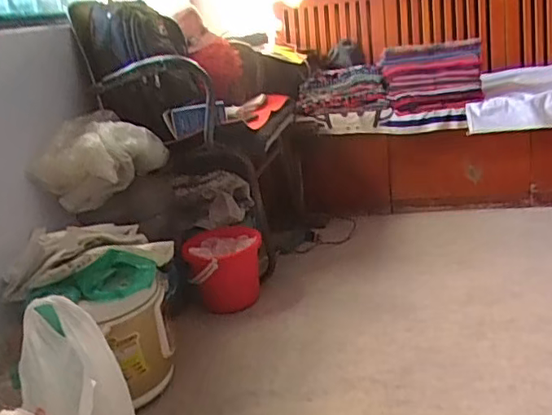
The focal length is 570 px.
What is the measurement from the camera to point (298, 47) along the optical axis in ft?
7.647

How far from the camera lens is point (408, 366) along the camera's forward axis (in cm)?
124.1

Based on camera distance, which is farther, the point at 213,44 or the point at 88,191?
the point at 213,44

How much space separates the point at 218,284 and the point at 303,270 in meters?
0.294

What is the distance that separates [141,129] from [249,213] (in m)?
0.499

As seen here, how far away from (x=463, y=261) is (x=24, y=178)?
1193 millimetres

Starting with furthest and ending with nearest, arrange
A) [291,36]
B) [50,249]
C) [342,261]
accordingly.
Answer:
[291,36] → [342,261] → [50,249]

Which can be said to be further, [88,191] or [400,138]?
[400,138]

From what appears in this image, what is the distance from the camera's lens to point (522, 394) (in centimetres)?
113.0

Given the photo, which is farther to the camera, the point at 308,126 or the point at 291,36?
the point at 291,36

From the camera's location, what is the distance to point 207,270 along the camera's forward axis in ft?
4.894

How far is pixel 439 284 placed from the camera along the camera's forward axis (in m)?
1.533

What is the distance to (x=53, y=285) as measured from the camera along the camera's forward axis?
114.1 centimetres

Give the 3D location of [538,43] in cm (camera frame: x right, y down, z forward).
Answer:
(105.5, -65.8, 230.2)

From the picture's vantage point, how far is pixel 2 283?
1.225 meters

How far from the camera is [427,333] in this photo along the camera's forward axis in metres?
1.328

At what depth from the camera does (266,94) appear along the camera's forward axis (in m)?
1.939

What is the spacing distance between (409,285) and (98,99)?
98.6 cm

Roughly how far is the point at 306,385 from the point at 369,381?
13.4cm

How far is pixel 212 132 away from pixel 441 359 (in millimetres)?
786

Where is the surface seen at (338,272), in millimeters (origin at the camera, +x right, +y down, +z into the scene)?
(181, 189, 1660)

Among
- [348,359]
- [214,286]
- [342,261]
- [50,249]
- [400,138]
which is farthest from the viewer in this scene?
[400,138]

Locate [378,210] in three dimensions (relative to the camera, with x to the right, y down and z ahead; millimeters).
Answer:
(372, 12, 2085)
